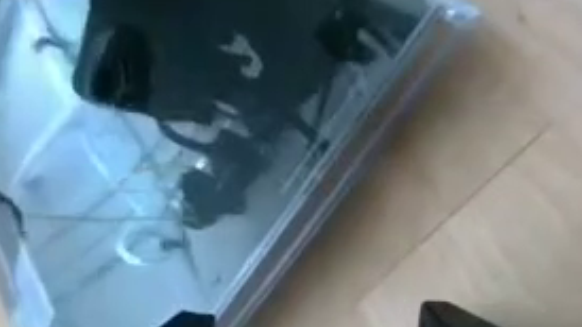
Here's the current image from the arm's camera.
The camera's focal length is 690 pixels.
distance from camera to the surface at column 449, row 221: 0.118 m
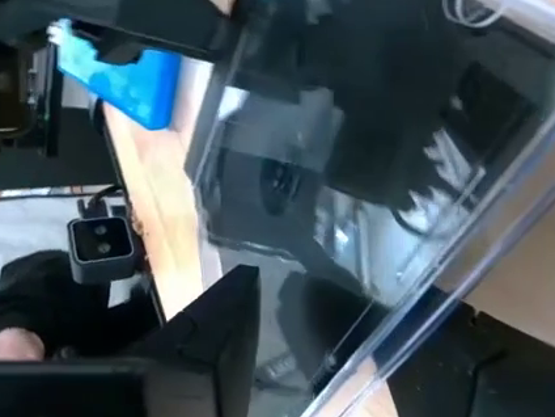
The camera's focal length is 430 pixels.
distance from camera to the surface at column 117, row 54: 0.176 m
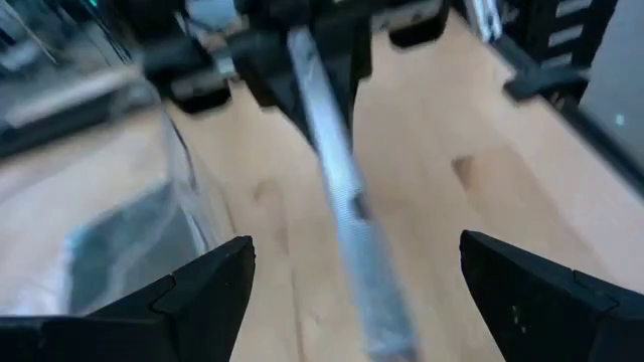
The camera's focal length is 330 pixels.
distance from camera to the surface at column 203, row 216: 0.307 m
